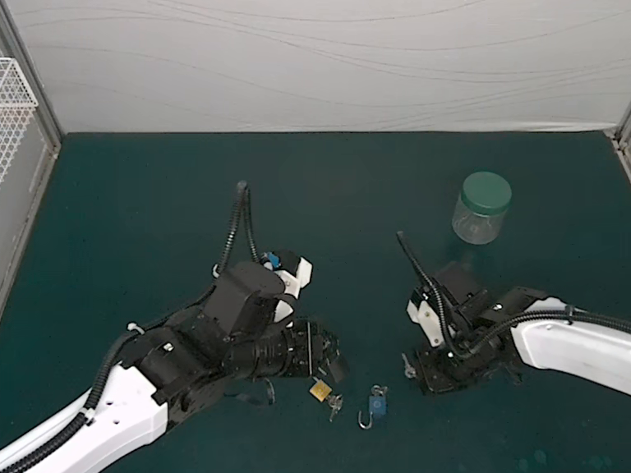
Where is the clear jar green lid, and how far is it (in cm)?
(485, 195), 101.1 cm
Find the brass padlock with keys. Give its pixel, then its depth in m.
(319, 389), 0.890 m
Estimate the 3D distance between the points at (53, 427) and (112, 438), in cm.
4.7
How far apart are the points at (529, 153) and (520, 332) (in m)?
0.693
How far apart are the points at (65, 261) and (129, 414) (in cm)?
60.7
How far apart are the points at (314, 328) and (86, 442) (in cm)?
26.9
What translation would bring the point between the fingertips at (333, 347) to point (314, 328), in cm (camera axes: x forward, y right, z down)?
-9.2, -2.4, -4.6
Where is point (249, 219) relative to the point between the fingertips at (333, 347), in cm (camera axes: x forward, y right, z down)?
-6.7, -10.0, -16.7
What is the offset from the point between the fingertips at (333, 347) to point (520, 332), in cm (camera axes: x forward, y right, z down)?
-14.1, 19.1, -5.2
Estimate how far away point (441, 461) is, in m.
0.839
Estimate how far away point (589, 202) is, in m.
1.142
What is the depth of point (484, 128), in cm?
129.8
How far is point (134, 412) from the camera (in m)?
0.507
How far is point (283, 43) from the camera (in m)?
1.110
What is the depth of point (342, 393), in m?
0.889
